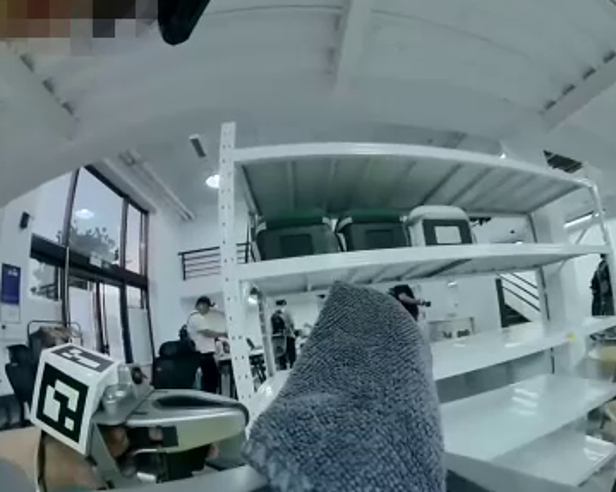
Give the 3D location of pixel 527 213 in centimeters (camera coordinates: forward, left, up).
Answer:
(157.8, -162.4, 35.3)

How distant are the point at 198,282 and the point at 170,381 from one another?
218.84 inches

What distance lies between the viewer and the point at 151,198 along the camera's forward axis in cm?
641.6

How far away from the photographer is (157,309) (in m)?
6.129

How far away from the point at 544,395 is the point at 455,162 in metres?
1.397

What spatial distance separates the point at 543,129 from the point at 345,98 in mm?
1849

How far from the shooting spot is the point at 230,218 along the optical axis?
875 millimetres

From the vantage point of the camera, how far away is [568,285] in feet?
4.114

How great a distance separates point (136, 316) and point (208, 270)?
233.3 cm

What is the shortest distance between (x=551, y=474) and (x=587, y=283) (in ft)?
15.831

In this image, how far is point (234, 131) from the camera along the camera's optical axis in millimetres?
991

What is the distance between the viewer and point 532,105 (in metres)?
1.768

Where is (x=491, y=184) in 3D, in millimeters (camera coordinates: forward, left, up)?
(1197, -946, 386)

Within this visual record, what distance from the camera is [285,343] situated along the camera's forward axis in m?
4.766

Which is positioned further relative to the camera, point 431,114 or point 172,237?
point 172,237

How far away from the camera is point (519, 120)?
181.4cm

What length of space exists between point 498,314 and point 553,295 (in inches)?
85.73

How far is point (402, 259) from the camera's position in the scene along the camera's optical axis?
0.837 metres

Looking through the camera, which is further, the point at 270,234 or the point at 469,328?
the point at 469,328

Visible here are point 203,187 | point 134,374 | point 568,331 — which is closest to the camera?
point 134,374

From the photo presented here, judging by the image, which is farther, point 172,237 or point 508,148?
point 172,237

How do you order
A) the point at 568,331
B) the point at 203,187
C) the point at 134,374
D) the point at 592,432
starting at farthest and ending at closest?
the point at 203,187
the point at 592,432
the point at 568,331
the point at 134,374

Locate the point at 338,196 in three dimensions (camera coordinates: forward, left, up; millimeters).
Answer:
(1347, -151, 255)
